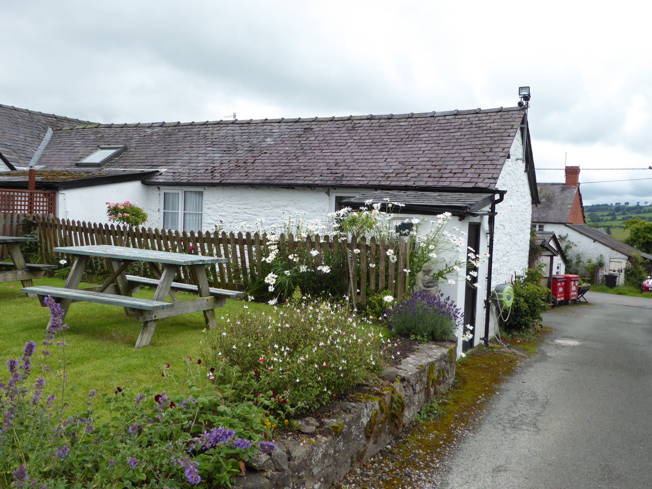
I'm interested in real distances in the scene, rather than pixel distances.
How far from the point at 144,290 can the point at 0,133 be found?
12.2m

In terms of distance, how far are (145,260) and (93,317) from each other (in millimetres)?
1617

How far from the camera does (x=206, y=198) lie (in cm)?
1333

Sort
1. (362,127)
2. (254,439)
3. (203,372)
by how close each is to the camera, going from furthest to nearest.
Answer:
1. (362,127)
2. (203,372)
3. (254,439)

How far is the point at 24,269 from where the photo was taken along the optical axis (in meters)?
7.68

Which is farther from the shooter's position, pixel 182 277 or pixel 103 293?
pixel 182 277

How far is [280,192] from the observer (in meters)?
12.3

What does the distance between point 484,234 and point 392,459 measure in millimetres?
5904

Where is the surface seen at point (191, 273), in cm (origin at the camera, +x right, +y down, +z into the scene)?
(-271, 58, 975)

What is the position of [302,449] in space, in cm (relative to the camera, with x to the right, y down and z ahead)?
(-15, 134, 318)

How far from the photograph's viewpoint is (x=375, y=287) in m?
7.86

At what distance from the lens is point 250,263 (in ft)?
29.8

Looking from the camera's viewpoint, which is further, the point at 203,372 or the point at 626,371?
the point at 626,371

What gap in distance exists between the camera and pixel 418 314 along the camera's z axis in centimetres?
644

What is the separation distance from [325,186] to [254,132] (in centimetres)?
520

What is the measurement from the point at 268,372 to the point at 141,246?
732cm

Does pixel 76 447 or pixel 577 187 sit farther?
pixel 577 187

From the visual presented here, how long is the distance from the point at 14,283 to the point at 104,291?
3293 millimetres

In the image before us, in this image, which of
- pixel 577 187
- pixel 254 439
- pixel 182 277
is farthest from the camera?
pixel 577 187

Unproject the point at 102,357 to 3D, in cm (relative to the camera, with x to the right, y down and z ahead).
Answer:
(-225, 114, 489)

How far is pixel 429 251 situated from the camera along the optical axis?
7.61 metres

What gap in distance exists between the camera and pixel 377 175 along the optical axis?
37.6 ft

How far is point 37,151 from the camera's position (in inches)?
688
